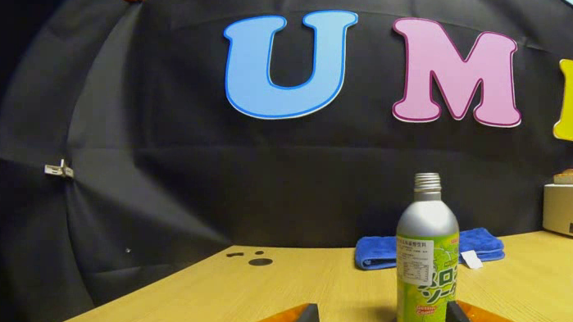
The spot at (407, 144) and the silver bottle seen at (428, 259): which of them is farther from the lens?
A: the spot at (407, 144) B: the silver bottle seen at (428, 259)
A
What's the depth of the spot at (206, 62) in this frame?
A: 62 cm B: 30 cm
A
Could you work out the distance between the silver bottle seen at (428, 259) and the spot at (379, 205)?
A: 39 cm B: 89 cm C: 59 cm D: 135 cm
A
How far does the spot at (379, 205) lie from the point of view of this shot?
A: 116 cm B: 238 cm C: 56 cm
C
What's the length of the vector from the spot at (206, 62) to the spot at (292, 175)?
A: 40 cm B: 28 cm
A
Say the depth of the spot at (235, 183).
A: 89 cm B: 62 cm C: 183 cm D: 128 cm
B
Depth to the spot at (569, 181), please.
A: 39 cm B: 21 cm
A
What's the camera's distance to the spot at (262, 222)?
A: 101 cm B: 164 cm C: 63 cm
C
